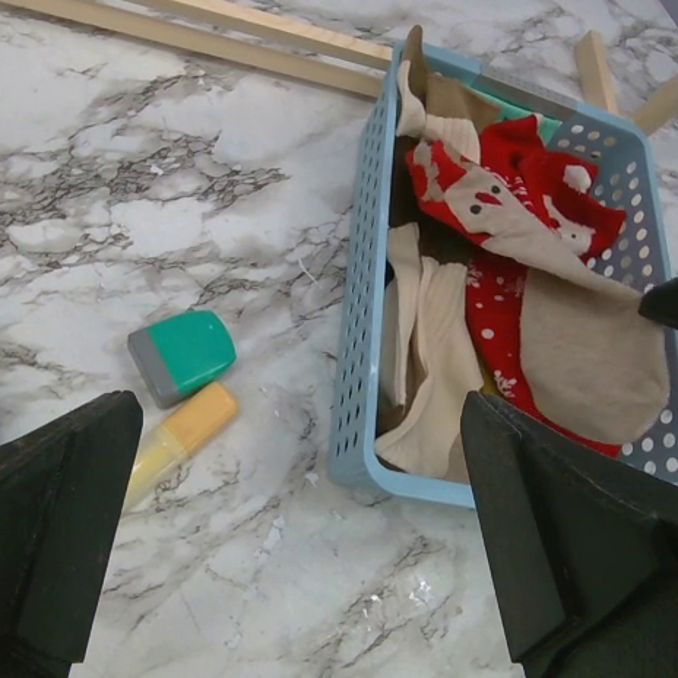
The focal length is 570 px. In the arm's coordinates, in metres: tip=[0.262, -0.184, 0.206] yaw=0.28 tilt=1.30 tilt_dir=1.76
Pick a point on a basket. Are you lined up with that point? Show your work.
Basket: at (591, 133)
Going straight down, the gripper lands at: (201, 501)
Gap right in the image: about 0.256 m
Gap up in the image: about 0.267 m
Image right, in the arm's axes = (cos(yaw), sin(yaw)) = (cos(0.28), sin(0.28)) = (0.961, 0.276)
Image up, in the arm's axes = (-sin(yaw), cos(yaw)) = (-0.276, 0.961)
Move = gap right * image right + gap up * image up = 0.256 * (0.961, 0.276) + 0.267 * (-0.276, 0.961) = (0.172, 0.327) m
New position = tip + move = (0.262, -0.184) + (0.172, 0.327) = (0.434, 0.143) m
Distance to move = sqrt(0.172^2 + 0.327^2) = 0.369 m
Lined up (within 0.02 m)? 0.369 >= 0.02, so no
